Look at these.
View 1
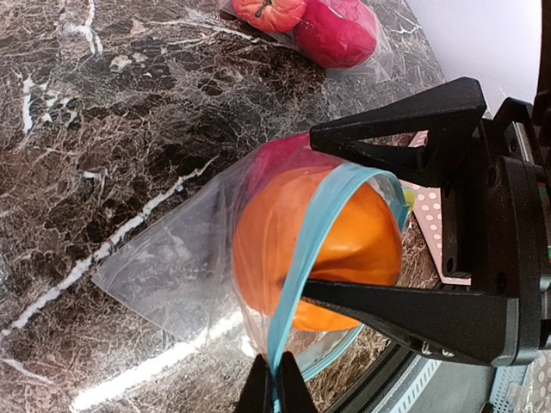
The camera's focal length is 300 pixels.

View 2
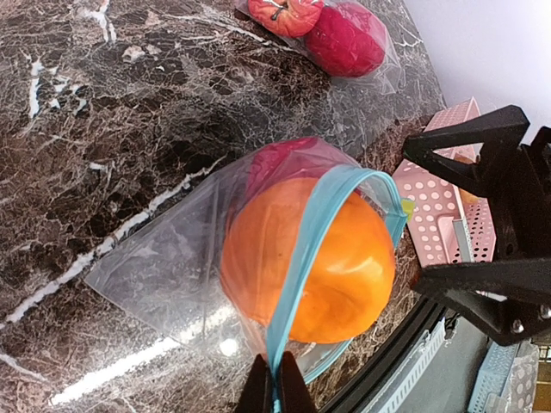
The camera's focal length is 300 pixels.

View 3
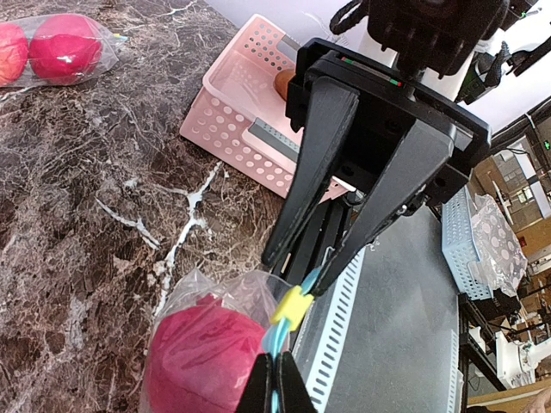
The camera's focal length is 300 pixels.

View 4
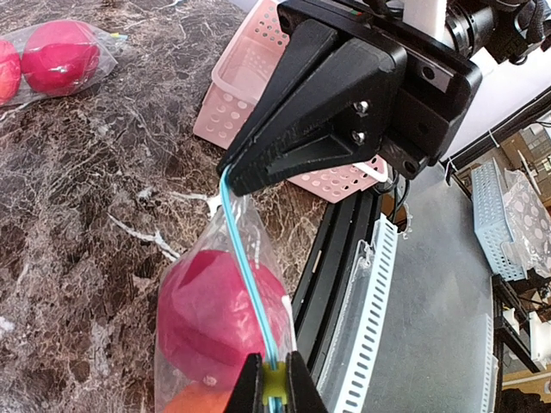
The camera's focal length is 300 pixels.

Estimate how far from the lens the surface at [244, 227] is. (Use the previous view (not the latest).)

31.8 centimeters

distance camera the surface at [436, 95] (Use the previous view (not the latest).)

11.6 centimeters

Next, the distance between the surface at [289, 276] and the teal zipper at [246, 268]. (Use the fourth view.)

18.7 centimeters

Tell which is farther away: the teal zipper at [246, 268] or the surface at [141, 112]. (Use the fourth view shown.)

The surface at [141, 112]

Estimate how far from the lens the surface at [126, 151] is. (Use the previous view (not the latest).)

26.8 centimeters

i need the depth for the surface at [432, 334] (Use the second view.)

37.6 centimeters

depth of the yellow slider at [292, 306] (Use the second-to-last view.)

9.5 centimeters

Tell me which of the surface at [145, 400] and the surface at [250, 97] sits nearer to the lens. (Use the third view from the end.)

The surface at [145, 400]

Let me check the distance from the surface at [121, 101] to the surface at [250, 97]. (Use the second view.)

10.1 centimeters

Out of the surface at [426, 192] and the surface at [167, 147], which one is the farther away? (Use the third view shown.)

The surface at [167, 147]

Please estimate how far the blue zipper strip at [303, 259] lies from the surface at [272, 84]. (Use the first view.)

19.8 centimeters

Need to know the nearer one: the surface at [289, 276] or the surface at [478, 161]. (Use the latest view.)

The surface at [289, 276]

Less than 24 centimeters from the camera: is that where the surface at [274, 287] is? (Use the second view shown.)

Yes

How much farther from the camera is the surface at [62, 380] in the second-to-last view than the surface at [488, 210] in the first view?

6.0 centimeters

